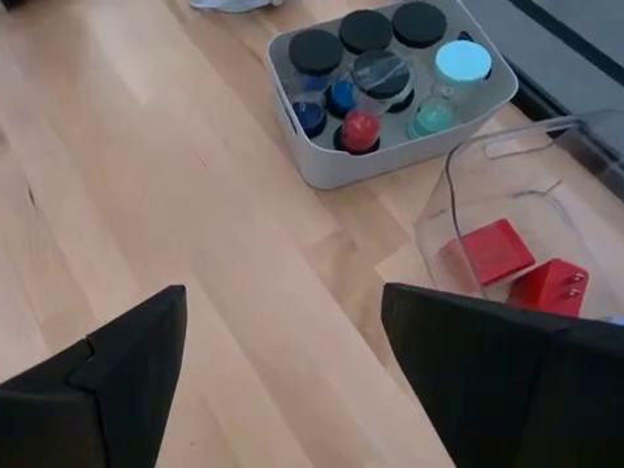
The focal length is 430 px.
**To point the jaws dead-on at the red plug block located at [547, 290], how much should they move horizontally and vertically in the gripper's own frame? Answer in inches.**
It's 8.4 in right and 3.7 in down in the gripper's frame.

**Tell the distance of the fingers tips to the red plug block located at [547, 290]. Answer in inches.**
11.7 in from the fingertips.

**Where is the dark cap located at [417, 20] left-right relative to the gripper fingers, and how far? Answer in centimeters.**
Just about 13.3 cm right.

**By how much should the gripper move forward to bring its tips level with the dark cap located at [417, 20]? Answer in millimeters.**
Still 309 mm.

